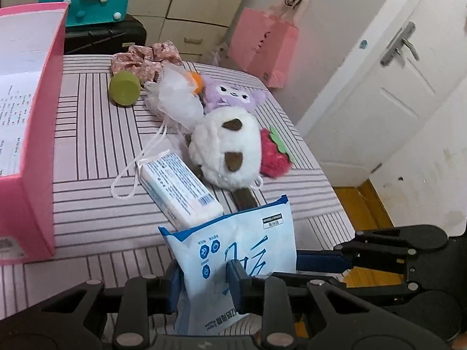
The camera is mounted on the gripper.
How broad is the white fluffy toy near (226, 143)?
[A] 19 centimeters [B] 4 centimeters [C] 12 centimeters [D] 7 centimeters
D
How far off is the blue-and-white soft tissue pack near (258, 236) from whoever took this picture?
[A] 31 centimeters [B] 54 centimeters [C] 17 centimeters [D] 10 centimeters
C
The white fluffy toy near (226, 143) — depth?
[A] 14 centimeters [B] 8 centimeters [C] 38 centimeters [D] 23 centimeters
D
